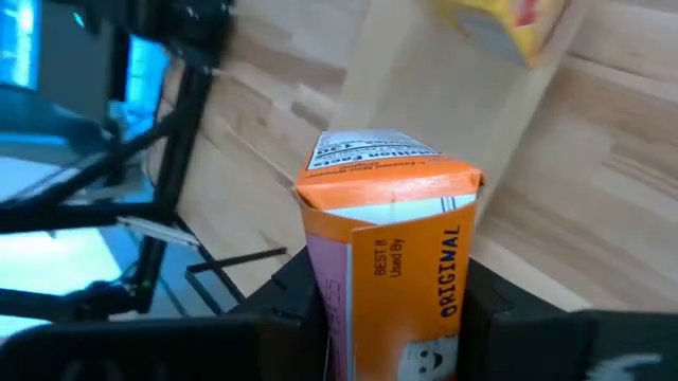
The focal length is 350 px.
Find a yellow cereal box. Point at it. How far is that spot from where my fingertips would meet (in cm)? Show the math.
Where the fingertips would meet: at (379, 249), depth ≈ 10.9 cm
Yellow cereal box: at (387, 194), depth ≈ 6.8 cm
Forward = object depth − fingertip depth = 6.8 − 10.9 = -4.1 cm
Right of the fingertips ≈ -0.2 cm
Down from the fingertips ≈ -1.8 cm
Straight-line distance = √(forward² + right² + down²) = √((-4.1)² + (-0.2)² + (-1.8)²) = 4.5 cm
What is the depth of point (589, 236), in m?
0.293
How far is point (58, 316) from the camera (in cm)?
70.9
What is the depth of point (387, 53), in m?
0.360
